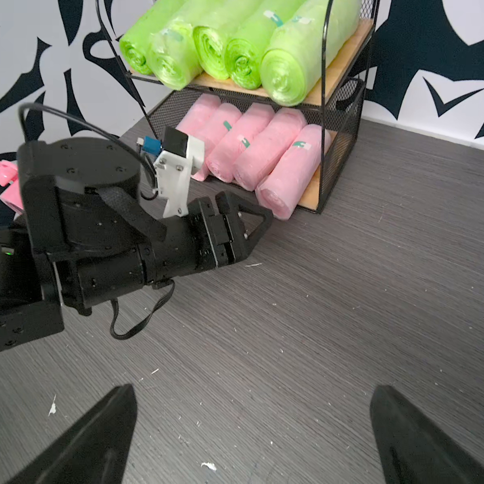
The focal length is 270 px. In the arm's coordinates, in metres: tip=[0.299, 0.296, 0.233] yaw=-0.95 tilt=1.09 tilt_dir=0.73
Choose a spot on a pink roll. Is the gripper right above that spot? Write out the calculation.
Pink roll: at (278, 192)
Going straight down, the gripper lands at: (301, 432)
Error right in the picture ≈ -0.006 m
Error up in the picture ≈ 0.253 m
Picture right, in the arm's axes = (cos(yaw), sin(yaw)) = (cos(-0.95), sin(-0.95)) = (0.582, -0.813)
Picture up, in the arm's axes = (-sin(yaw), cos(yaw)) = (0.813, 0.582)
Move = error right · picture right + error up · picture up = -0.006 · (0.582, -0.813) + 0.253 · (0.813, 0.582) = (0.202, 0.152) m
New position = tip + move = (0.299, 0.296) + (0.202, 0.152) = (0.501, 0.448) m
Distance to move = √(0.202² + 0.152²) = 0.253 m
Lined up (within 0.02 m)? 0.253 ≥ 0.02, so no
